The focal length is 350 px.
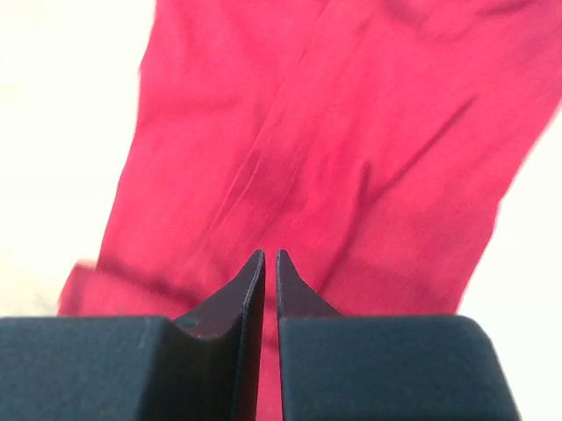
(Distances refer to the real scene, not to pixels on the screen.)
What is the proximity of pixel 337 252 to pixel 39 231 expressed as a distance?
0.23 metres

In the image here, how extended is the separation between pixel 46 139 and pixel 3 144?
0.149 ft

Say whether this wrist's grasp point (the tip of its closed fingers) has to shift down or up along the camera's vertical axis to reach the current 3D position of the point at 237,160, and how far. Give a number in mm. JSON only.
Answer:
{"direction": "up", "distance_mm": 54}

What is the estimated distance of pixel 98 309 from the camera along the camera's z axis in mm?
241

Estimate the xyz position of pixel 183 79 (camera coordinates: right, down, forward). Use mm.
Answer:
(-68, -90, 232)

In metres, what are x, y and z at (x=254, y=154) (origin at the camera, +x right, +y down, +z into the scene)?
(-0.019, -0.037, 0.223)

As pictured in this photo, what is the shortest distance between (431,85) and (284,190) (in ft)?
0.34

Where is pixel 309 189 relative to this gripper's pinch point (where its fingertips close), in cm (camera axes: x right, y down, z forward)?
(2.2, -3.4, 6.5)

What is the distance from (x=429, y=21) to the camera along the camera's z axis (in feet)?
0.64

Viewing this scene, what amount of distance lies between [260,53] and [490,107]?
14.0cm

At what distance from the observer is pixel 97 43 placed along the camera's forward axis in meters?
0.25

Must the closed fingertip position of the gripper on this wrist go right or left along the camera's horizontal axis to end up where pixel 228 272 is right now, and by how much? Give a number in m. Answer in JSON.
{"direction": "left", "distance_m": 0.030}

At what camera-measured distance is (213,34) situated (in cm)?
22.8

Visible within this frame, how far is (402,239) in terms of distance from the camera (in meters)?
0.20

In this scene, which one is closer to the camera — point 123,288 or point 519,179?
point 519,179

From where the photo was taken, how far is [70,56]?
10.04 inches

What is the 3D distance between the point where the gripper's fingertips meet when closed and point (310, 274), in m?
0.07

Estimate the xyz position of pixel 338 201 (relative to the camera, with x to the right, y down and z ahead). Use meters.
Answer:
(0.033, -0.007, 0.208)

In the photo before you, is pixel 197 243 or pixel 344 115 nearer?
pixel 344 115

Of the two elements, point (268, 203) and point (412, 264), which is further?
point (268, 203)

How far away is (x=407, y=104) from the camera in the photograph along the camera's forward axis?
0.648 ft

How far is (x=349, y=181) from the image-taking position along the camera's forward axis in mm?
206

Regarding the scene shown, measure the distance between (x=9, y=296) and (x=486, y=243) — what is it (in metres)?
0.35

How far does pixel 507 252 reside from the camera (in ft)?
0.61

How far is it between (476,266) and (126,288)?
0.707ft
